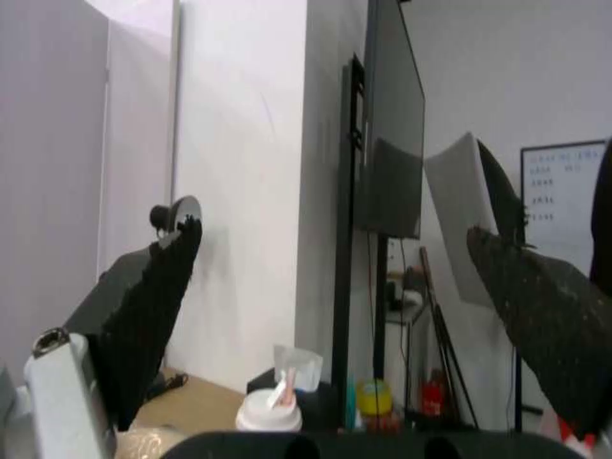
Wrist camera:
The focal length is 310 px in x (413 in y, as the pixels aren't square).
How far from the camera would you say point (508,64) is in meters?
2.46 meters.
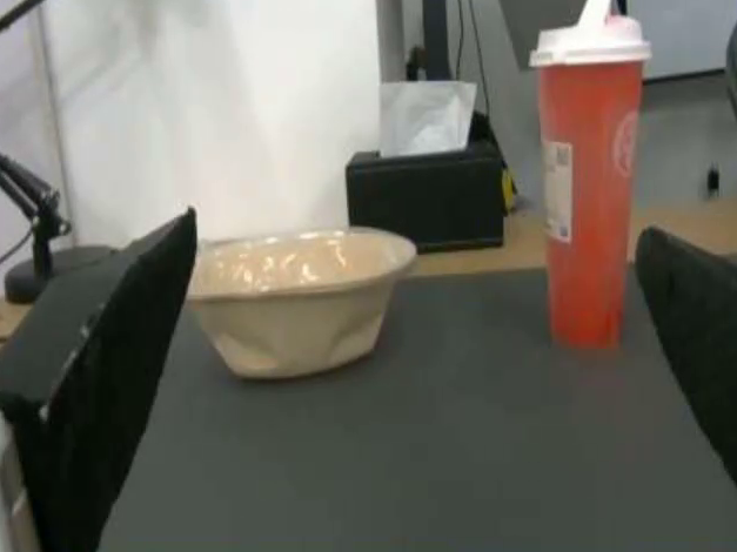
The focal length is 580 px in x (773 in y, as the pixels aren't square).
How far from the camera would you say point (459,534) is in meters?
0.30 meters.
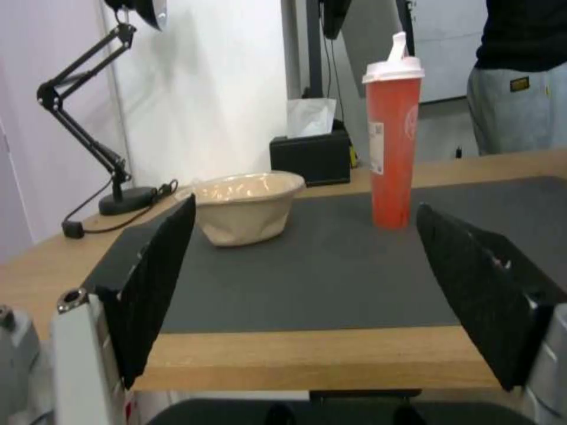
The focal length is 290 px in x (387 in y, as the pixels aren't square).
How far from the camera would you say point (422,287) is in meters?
0.31 meters.
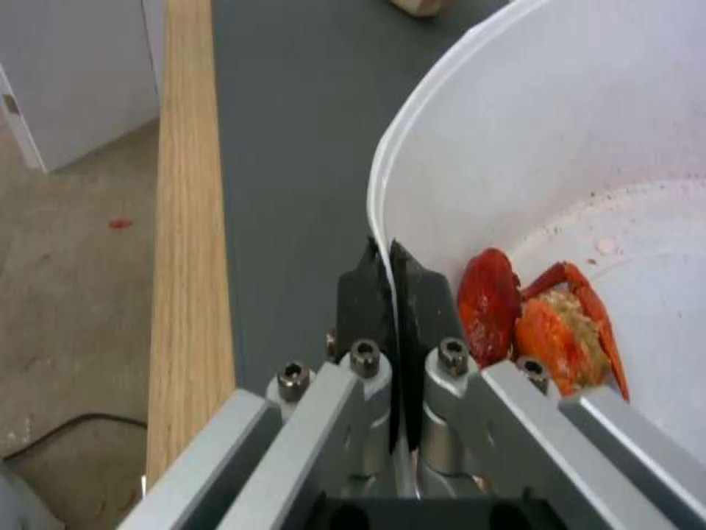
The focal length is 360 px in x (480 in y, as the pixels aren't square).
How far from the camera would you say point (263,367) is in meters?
0.18 meters.
